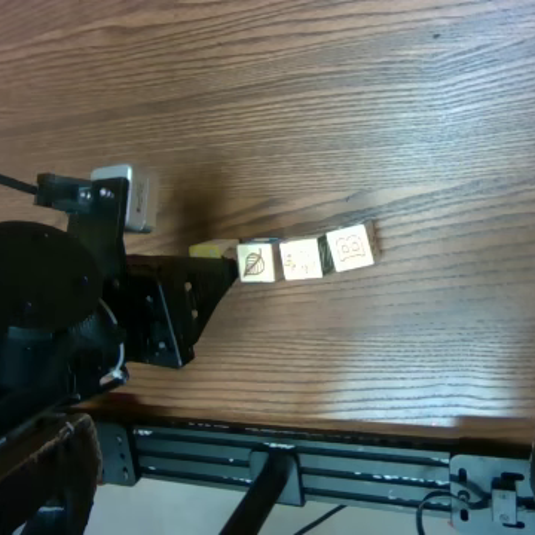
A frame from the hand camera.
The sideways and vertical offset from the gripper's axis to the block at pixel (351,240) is 3 centimeters right and 6 centimeters down.
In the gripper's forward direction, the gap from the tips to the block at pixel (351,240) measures 26 centimeters.
